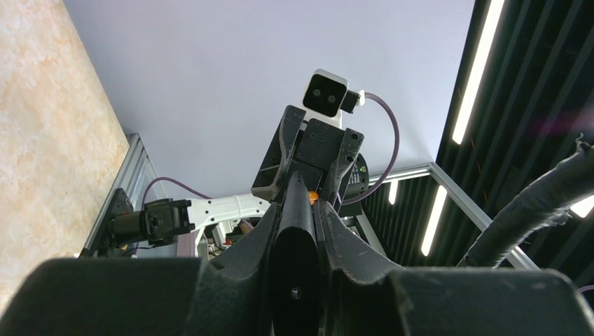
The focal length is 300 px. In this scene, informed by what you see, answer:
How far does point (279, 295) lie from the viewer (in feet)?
0.295

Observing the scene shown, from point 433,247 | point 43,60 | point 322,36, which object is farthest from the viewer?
point 433,247

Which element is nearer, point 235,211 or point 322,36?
point 235,211

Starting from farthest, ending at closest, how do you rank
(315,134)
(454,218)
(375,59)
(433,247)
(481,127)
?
(433,247)
(454,218)
(481,127)
(375,59)
(315,134)

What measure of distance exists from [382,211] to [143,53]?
386.7cm

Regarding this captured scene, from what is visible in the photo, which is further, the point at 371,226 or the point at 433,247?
the point at 371,226

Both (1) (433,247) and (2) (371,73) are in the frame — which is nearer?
(2) (371,73)

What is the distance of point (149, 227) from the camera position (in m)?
0.569

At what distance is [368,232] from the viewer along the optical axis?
4.247m

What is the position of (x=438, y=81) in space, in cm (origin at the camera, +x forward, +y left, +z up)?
(90.9, -41.3, 26.1)

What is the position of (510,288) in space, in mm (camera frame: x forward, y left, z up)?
(35, -24, -14)

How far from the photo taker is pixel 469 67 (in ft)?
7.888

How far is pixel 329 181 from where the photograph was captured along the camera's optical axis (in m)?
0.254

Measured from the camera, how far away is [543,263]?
2.126 metres

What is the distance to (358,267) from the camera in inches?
2.94

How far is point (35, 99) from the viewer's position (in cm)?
44.6

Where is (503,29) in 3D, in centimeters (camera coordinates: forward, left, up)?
(204.0, -137.4, 94.4)

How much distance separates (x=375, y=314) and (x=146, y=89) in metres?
0.837

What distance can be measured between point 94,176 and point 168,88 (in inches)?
11.48

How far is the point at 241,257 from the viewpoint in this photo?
3.19 inches

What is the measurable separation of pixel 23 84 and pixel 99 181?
212 millimetres

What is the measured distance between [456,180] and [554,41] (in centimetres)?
134.5

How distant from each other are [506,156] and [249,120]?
2164 millimetres
